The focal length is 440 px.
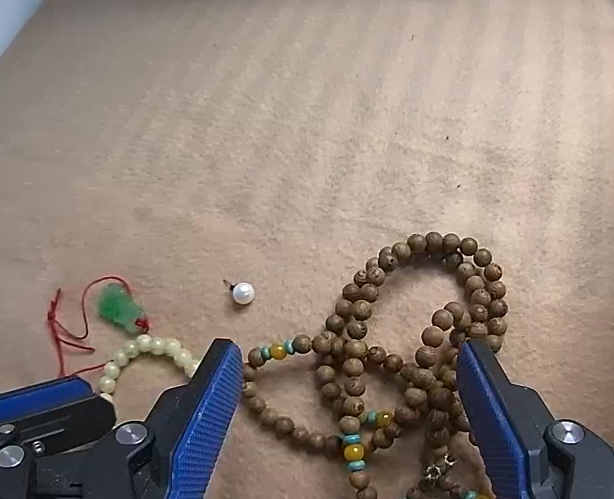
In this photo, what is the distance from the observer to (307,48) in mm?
226

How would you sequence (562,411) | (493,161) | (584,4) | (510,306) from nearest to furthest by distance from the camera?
(562,411), (510,306), (493,161), (584,4)

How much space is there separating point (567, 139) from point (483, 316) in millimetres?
91

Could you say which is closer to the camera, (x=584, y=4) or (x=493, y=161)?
(x=493, y=161)

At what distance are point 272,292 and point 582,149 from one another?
0.143 m

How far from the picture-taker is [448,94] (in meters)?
0.187

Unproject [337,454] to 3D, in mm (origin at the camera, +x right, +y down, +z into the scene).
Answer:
(9, 71, 141)

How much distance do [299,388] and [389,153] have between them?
4.06 inches

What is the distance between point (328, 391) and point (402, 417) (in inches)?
1.06

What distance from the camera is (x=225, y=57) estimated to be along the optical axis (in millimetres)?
243

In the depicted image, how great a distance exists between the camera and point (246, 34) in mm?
247

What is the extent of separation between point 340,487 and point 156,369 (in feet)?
0.297

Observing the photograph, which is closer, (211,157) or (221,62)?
(211,157)

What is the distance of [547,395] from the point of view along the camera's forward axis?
128 mm

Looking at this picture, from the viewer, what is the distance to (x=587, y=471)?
0.193ft

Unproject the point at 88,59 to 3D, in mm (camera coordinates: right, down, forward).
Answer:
(-178, -147, 298)

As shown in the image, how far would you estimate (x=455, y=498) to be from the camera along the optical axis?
123 mm

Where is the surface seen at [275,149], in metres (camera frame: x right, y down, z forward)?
(-0.015, -0.047, 0.203)

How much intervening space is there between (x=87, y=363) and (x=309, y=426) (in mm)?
114

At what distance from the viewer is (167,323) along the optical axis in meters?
0.183

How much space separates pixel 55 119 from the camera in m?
0.277

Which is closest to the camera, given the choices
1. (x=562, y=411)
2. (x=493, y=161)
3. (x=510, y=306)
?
(x=562, y=411)

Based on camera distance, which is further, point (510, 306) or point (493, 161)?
point (493, 161)
